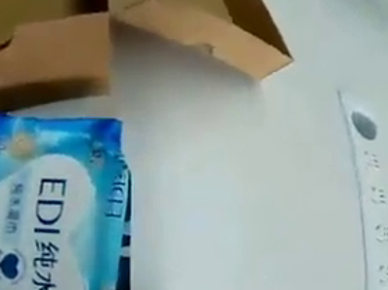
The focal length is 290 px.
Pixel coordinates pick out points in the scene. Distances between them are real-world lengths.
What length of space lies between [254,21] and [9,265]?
0.302m

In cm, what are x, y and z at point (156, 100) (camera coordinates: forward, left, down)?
(25.1, 3.2, -3.9)

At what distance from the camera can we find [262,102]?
27.9cm

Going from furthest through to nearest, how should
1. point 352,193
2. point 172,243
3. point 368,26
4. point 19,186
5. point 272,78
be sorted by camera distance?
point 368,26
point 272,78
point 352,193
point 172,243
point 19,186

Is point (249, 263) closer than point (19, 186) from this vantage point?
No

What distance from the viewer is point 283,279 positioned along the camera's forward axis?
0.208m

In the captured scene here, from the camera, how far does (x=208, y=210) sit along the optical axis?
0.218m

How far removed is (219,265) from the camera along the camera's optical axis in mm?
202

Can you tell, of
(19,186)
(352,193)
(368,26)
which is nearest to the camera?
(19,186)

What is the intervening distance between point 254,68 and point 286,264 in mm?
168

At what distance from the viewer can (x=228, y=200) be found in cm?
22.6

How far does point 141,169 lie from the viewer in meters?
0.220

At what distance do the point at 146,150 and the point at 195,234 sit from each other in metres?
0.076

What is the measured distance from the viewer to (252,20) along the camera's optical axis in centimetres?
28.7

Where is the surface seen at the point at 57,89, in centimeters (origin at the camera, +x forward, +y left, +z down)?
(21.5, 10.6, -4.9)

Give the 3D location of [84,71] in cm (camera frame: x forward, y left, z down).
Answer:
(20.6, 8.0, -5.9)

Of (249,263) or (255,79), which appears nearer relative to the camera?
(249,263)

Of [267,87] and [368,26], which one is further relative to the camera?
[368,26]

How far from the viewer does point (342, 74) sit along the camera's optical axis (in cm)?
34.1

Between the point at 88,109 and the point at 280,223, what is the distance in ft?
0.608

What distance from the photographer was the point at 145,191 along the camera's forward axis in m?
0.214
